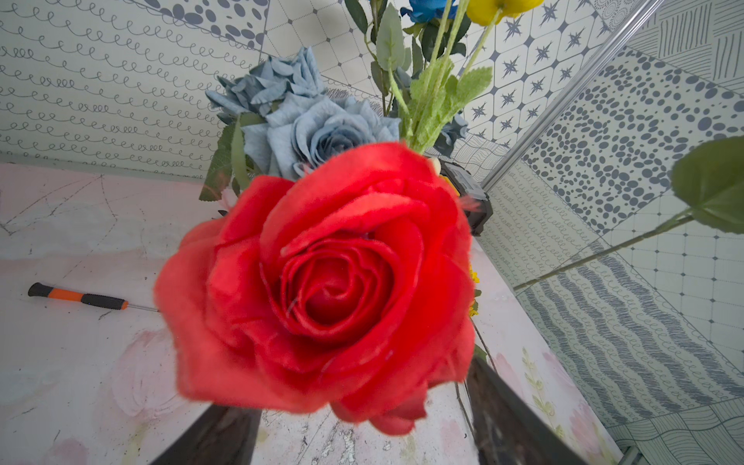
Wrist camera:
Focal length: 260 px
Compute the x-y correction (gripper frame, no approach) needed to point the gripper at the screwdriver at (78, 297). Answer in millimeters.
Left: 365 millimeters, then down: 136 millimeters.
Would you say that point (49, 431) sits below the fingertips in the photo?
Yes.
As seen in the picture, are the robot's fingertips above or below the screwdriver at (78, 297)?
Below.
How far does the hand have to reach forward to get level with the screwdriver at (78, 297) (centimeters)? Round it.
About 19 centimeters.
